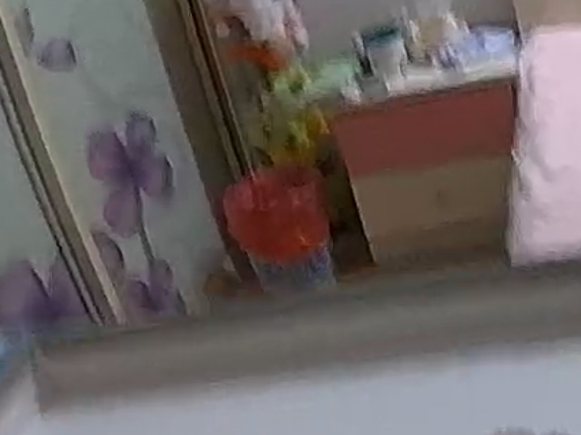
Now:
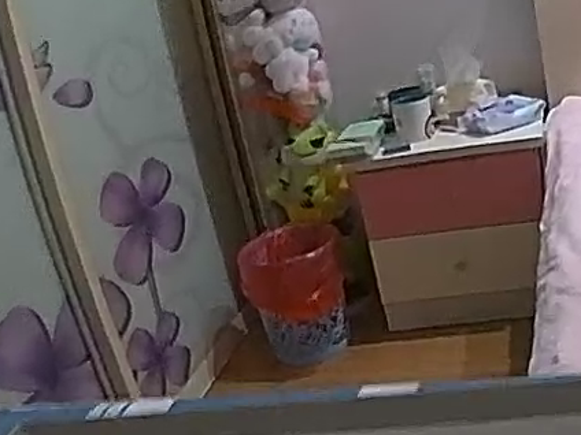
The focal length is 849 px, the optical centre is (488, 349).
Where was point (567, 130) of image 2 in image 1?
[539, 63]
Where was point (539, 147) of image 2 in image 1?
[512, 81]
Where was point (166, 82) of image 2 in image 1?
[145, 38]
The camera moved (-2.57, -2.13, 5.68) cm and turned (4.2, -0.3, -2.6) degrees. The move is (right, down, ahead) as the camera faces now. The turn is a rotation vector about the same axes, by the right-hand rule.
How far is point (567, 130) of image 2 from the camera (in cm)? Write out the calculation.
Match in image 1: (539, 63)
Lens distortion: too large to triangulate
Depth: about 188.6 cm
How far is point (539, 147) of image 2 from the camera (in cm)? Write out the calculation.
Match in image 1: (512, 81)
Lens distortion: too large to triangulate
Depth: about 187.0 cm
